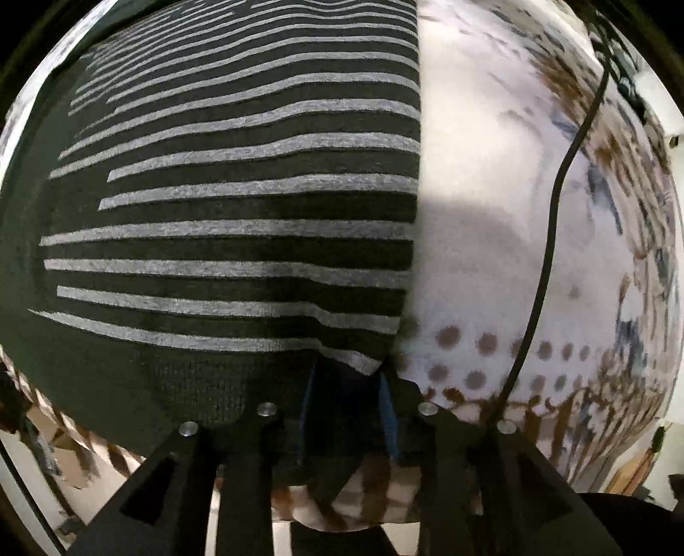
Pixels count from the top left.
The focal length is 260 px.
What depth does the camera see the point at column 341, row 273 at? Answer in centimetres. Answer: 10.6 cm
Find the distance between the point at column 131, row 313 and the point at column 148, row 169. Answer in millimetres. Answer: 80 mm
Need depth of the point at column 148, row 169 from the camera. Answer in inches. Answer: 4.0 in
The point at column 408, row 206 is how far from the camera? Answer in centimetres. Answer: 10.3 cm
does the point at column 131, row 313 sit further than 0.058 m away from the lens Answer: Yep
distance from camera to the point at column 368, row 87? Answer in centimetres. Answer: 9.9 cm
